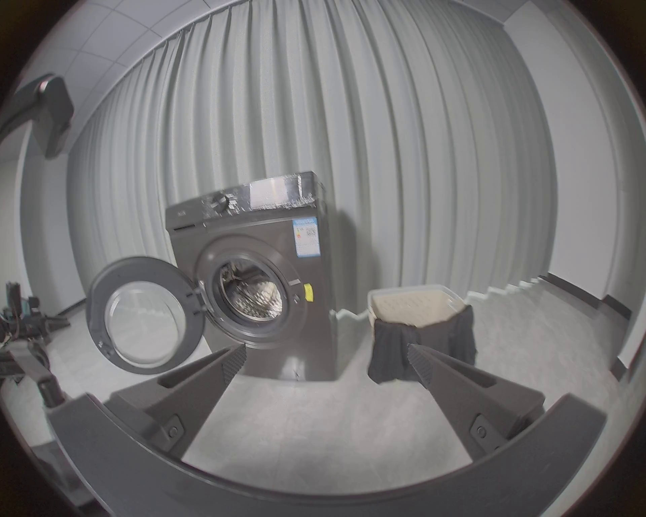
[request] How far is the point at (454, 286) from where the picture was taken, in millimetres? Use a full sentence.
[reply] The point at (454, 286) lies at roughly 1119mm from the camera.
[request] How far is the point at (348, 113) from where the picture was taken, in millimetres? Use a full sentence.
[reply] The point at (348, 113) lies at roughly 818mm from the camera.
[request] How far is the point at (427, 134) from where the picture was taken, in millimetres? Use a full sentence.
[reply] The point at (427, 134) lies at roughly 873mm from the camera.
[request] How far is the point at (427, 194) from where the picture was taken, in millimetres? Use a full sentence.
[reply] The point at (427, 194) lies at roughly 942mm from the camera.
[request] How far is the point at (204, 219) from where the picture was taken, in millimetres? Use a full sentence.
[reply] The point at (204, 219) lies at roughly 506mm from the camera.
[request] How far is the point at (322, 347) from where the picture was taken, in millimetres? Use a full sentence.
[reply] The point at (322, 347) lies at roughly 620mm from the camera.
